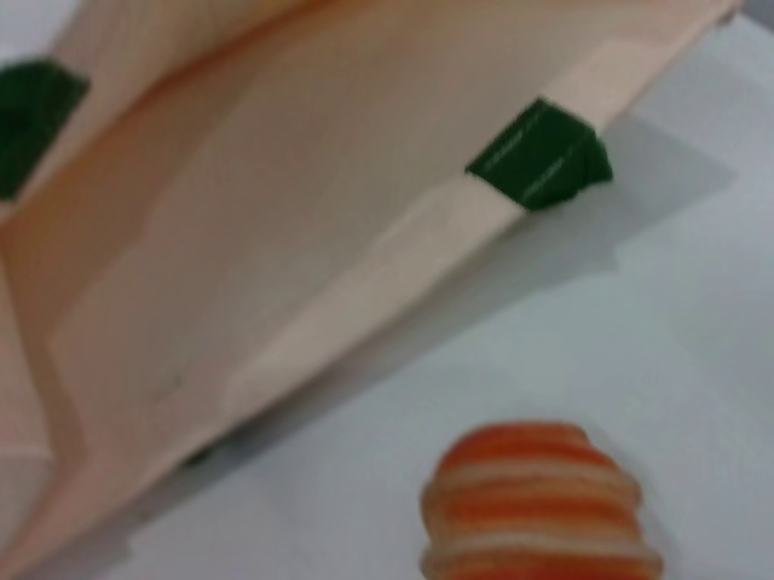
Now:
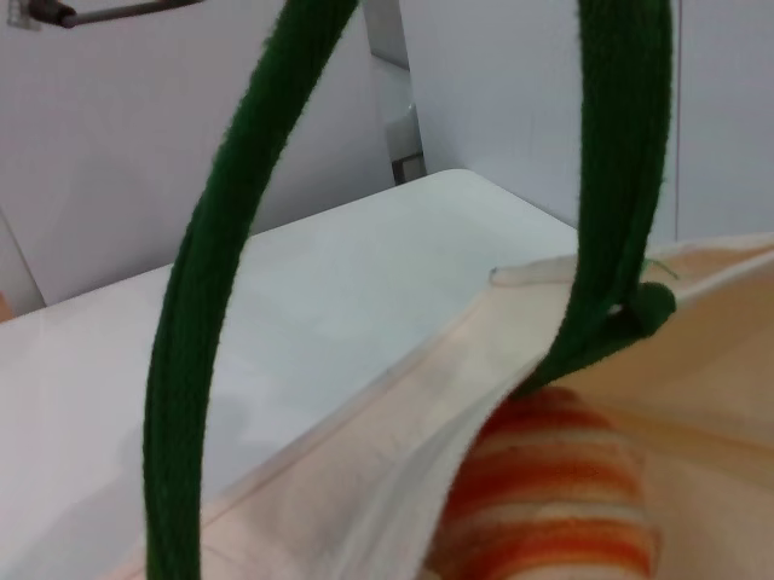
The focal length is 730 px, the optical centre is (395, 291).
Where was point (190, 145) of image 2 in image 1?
out of view
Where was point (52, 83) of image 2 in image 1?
out of view
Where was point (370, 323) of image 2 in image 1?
out of view
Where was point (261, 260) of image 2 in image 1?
out of view
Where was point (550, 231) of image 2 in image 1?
out of view
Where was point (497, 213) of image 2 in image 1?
out of view
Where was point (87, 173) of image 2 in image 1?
out of view
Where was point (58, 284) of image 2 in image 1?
out of view
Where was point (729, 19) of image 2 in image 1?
out of view
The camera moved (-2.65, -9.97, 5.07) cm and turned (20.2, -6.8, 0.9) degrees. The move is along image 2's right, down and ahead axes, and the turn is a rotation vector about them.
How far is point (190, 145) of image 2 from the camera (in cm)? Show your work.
Same point in image 1: out of view, so can't triangulate
Estimated depth ≈ 73.1 cm
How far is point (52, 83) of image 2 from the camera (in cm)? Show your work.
Same point in image 1: out of view, so can't triangulate
Estimated depth ≈ 64.5 cm
